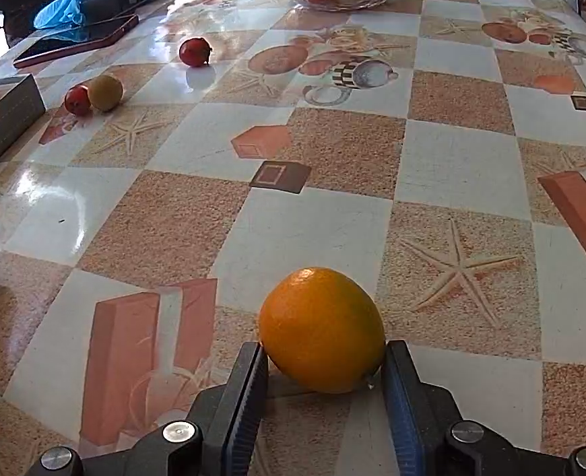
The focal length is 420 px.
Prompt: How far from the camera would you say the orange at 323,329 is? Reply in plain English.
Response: The orange at 323,329 sits about 103 millimeters away.

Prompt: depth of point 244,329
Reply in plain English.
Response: 139 millimeters.

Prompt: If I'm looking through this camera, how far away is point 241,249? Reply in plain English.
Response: 164 millimeters or so.

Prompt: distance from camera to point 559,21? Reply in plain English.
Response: Somewhere near 311 millimeters.

